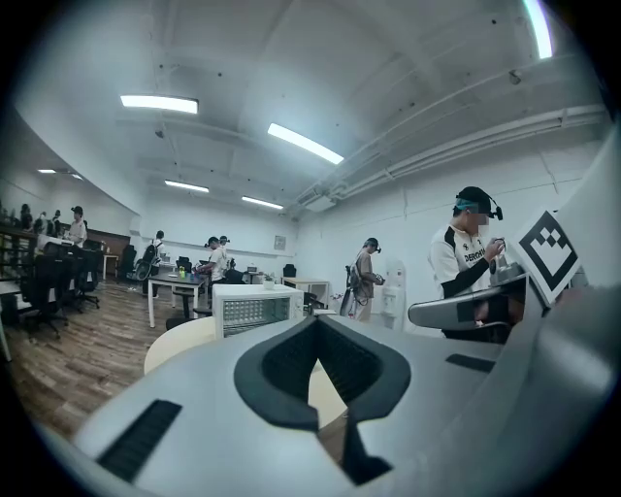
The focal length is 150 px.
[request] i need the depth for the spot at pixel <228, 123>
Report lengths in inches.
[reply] 79.8 inches
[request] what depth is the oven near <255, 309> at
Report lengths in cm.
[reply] 80.6 centimeters
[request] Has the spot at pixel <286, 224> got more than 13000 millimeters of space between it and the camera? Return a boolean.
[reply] false
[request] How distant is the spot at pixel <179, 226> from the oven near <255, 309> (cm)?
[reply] 461.5 centimeters
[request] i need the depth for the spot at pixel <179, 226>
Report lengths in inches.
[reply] 138.2 inches
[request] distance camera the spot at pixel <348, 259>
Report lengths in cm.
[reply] 342.4 centimeters
